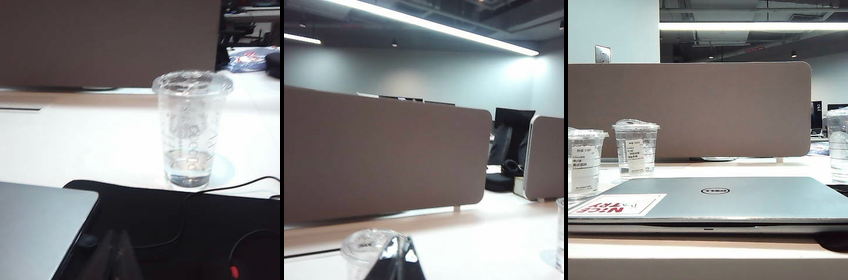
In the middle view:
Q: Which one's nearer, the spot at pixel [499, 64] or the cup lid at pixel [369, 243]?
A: The cup lid at pixel [369, 243] is closer.
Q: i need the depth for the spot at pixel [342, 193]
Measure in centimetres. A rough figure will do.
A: Looks like 70 cm.
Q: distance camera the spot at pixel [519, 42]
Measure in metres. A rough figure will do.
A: About 5.01 m from the camera.
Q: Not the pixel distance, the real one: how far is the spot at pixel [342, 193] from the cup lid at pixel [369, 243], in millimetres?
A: It comes to 356 mm.
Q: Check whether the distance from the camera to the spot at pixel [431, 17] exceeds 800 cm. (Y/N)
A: N
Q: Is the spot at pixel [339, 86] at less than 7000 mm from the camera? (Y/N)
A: Y
